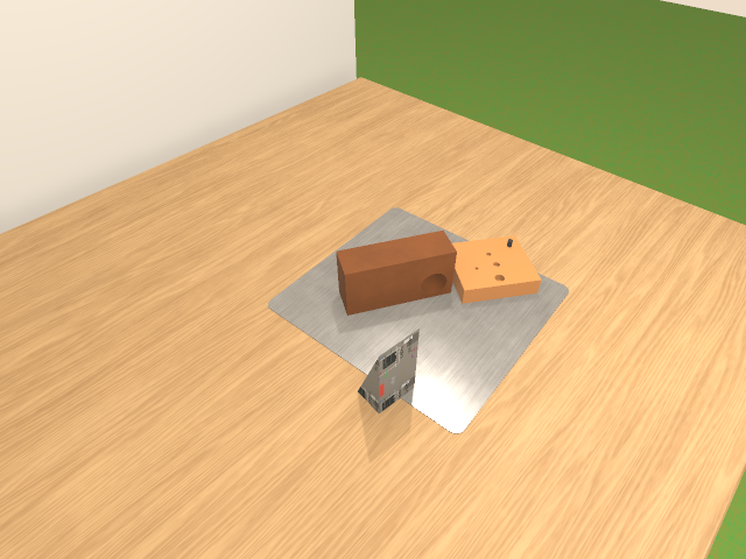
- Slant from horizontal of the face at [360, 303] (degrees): 90
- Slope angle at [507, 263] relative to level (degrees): 0
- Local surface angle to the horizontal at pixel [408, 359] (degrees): 90
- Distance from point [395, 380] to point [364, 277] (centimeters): 13
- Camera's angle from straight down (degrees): 46
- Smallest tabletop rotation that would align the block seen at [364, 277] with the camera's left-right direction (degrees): 16
